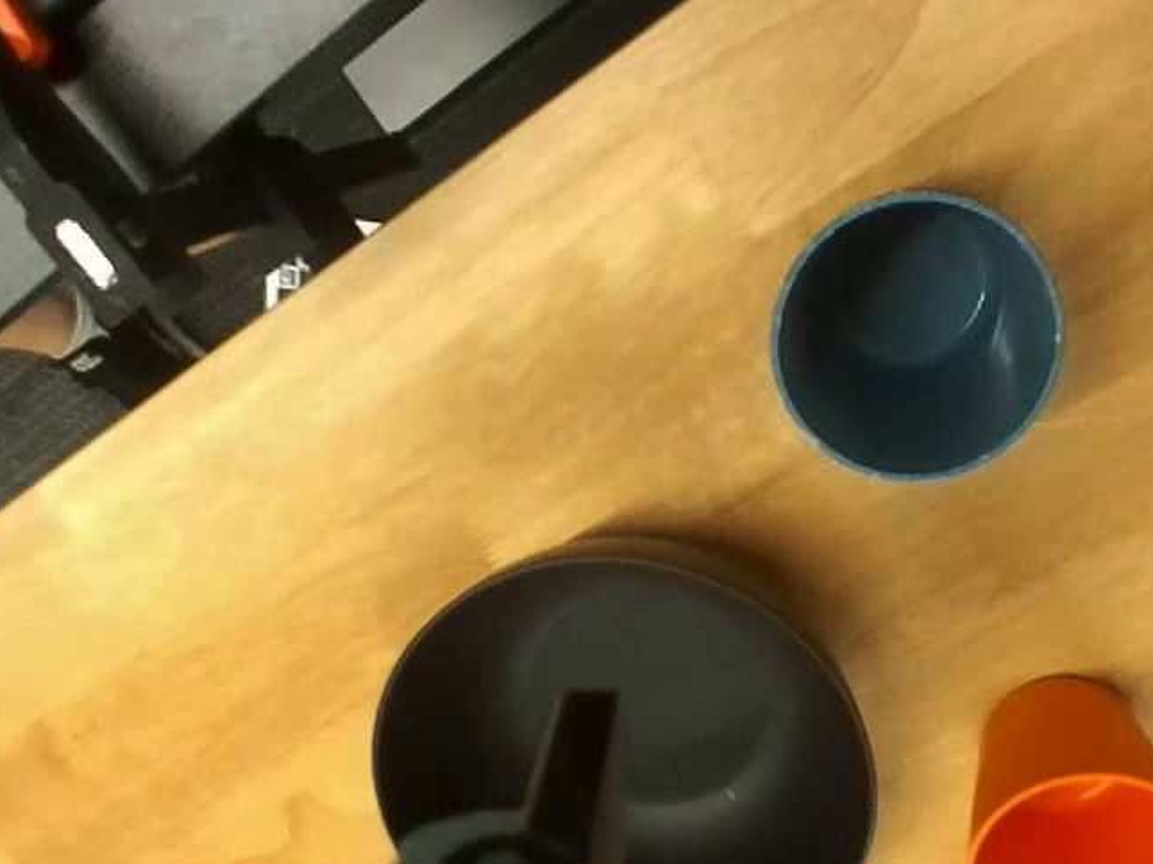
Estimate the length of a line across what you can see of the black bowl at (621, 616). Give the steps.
Physical size ≈ 16.2 cm
Opposite edges: (405, 653), (874, 794)
Apparent size = √((874 - 405)² + (794 - 653)²) = 490 px
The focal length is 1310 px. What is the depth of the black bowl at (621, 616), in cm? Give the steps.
Depth = focal length × physical size / apparent size = 1310 × 16.2 / 490 = 43.3 cm
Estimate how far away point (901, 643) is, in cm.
47.8
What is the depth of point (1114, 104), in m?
0.395
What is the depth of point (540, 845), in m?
0.119
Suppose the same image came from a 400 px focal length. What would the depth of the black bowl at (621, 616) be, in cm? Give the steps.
Depth = focal length × physical size / apparent size = 400 × 16.2 / 490 = 13.2 cm
